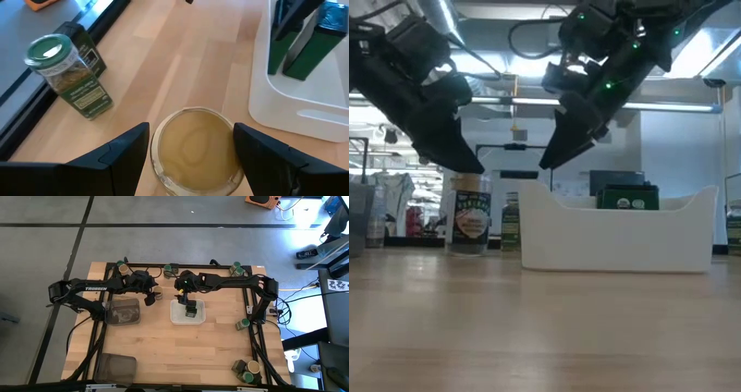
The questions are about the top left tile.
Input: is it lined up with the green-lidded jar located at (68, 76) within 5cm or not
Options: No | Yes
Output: No
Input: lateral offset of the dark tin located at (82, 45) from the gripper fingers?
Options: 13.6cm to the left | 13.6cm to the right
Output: 13.6cm to the left
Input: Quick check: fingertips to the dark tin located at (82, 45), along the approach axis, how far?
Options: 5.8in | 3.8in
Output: 5.8in
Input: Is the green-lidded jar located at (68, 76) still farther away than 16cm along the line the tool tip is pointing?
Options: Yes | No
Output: No
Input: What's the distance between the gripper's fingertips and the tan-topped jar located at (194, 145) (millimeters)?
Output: 9mm
